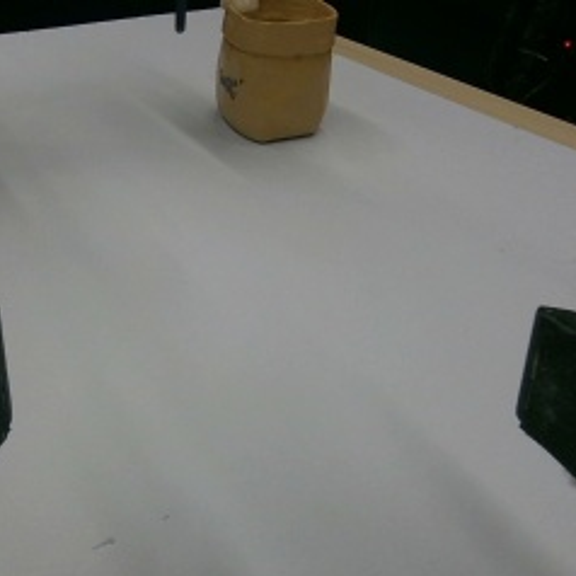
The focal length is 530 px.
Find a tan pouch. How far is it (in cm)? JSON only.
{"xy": [279, 37], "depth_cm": 30.9}
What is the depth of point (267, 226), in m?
0.28
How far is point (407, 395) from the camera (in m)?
0.20
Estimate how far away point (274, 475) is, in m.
0.17
